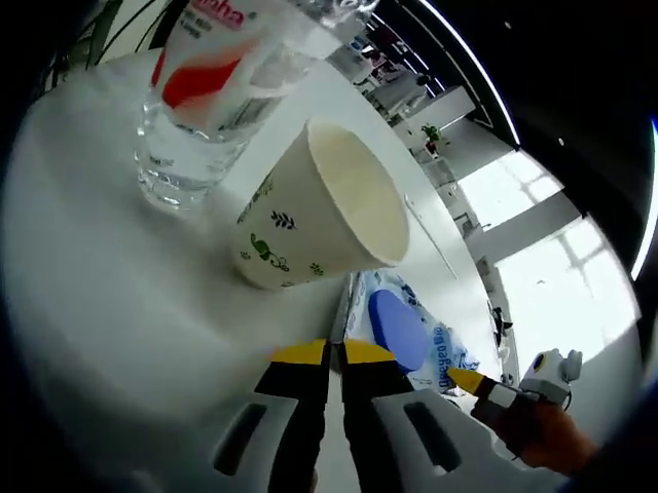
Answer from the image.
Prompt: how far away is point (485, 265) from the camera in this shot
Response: Somewhere near 2.159 meters.

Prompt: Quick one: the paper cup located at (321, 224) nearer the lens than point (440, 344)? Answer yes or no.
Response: yes

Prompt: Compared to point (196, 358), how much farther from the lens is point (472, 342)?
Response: Point (472, 342) sits 0.388 meters further back.

